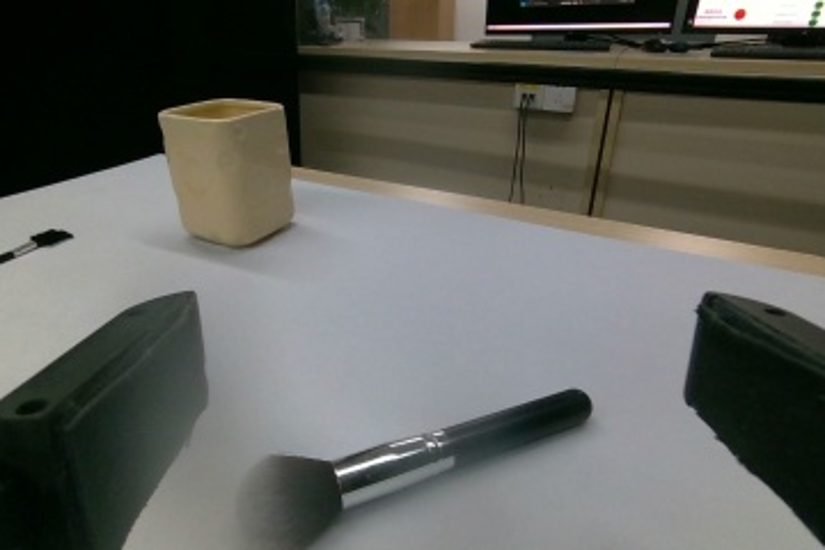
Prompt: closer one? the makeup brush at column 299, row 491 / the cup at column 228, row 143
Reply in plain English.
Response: Pretty sure it's the makeup brush.

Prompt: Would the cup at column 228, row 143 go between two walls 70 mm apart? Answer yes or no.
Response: No.

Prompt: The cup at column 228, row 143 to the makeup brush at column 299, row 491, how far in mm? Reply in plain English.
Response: That's roughly 279 mm.

